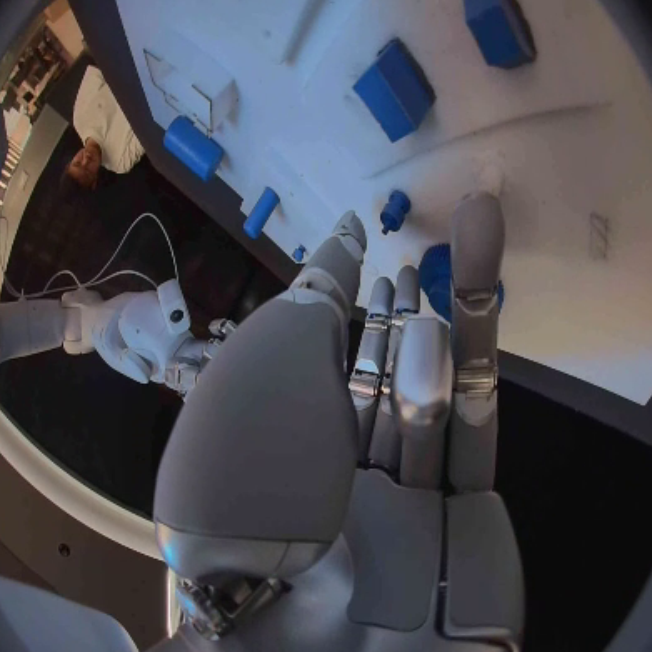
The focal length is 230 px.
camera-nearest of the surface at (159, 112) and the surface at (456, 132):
The surface at (456, 132).
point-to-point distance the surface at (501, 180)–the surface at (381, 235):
9.8 centimetres.
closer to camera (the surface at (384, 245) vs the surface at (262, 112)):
The surface at (262, 112).
